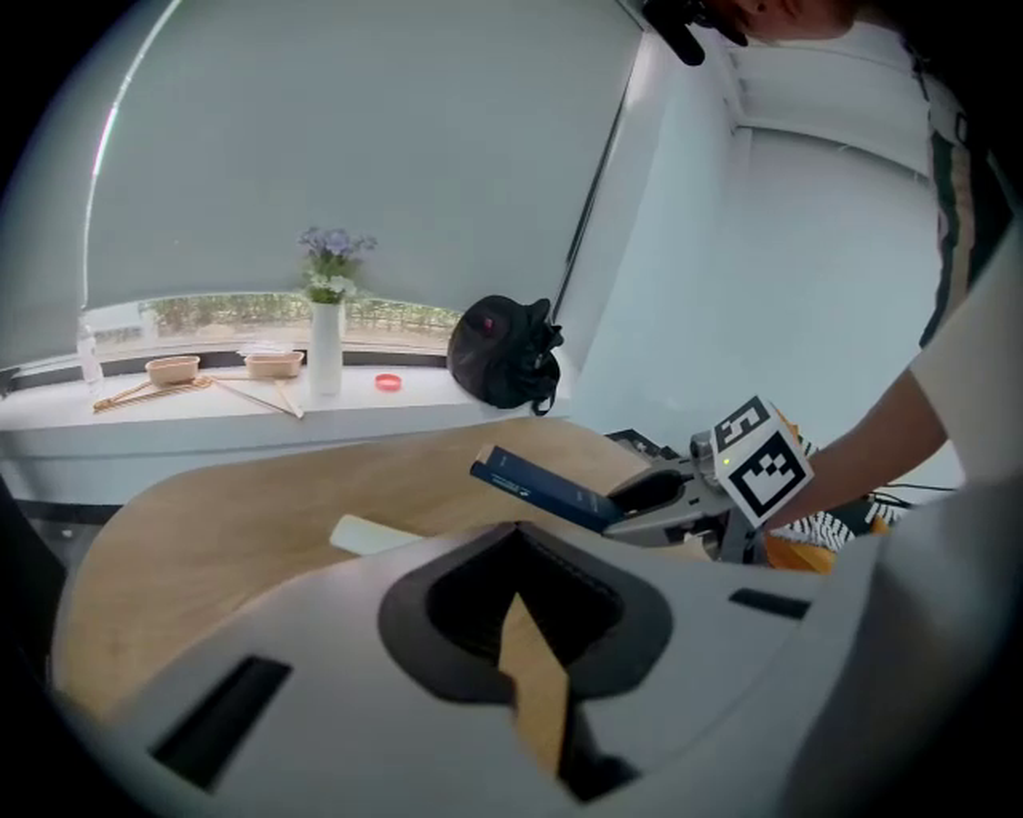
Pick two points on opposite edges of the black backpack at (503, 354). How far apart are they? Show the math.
Physical span ~ 34.2 cm
Endpoints: (499, 407), (509, 299)
Span in pixels = sqrt((509 - 499)**2 + (407 - 299)**2) = 108 px
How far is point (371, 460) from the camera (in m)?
0.331
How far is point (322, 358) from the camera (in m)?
0.515
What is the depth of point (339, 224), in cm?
47.1
